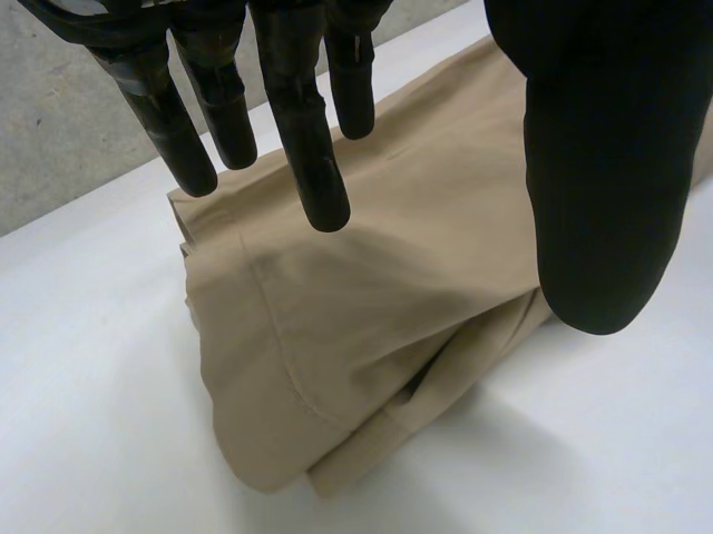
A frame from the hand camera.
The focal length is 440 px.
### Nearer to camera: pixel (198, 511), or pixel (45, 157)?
pixel (198, 511)

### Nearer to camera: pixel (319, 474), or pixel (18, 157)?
pixel (319, 474)

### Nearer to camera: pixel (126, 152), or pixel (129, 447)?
pixel (129, 447)

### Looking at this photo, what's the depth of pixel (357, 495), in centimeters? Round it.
15 cm

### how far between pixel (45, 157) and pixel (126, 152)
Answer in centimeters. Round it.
9 cm

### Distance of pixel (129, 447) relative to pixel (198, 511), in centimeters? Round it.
6 cm

